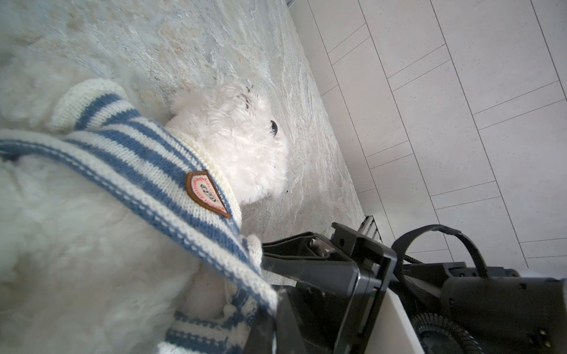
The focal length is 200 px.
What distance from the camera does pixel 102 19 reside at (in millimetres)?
193

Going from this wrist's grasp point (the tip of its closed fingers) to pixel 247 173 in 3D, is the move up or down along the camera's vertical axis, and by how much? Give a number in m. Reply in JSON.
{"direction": "up", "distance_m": 0.062}

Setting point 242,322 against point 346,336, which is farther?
point 346,336

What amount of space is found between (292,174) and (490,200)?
21.04 inches

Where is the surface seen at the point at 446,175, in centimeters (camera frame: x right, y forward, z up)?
(47.2, 53.9, 3.4)

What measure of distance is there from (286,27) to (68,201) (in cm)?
64.6

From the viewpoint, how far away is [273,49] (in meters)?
0.453

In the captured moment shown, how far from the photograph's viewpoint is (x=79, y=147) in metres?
0.082

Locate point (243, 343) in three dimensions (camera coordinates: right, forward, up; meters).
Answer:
(-0.013, 0.085, -0.062)

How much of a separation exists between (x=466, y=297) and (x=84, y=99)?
0.268 metres

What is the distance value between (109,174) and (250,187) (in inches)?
3.83

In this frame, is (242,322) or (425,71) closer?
(242,322)

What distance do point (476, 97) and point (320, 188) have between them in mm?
434

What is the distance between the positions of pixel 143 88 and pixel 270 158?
152 millimetres

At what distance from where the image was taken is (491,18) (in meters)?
0.436

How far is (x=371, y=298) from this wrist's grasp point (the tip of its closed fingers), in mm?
72

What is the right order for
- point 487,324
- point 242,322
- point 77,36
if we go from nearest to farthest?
point 242,322 → point 487,324 → point 77,36

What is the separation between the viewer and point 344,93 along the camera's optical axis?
63.1 cm

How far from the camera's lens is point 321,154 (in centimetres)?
49.7

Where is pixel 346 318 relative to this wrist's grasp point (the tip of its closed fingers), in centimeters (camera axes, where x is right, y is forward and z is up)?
(4.7, 2.9, -2.5)

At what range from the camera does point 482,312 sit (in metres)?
0.127

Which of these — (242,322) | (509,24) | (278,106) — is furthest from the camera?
(509,24)

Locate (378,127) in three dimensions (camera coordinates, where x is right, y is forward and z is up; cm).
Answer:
(31.9, 60.1, 17.3)

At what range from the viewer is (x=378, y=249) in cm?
13.3

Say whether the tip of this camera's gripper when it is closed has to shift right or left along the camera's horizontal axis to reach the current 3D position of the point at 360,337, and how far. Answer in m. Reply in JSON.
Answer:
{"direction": "right", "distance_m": 0.057}

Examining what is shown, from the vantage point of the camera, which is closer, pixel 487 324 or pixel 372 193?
pixel 487 324

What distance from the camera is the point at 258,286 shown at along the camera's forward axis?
0.274 ft
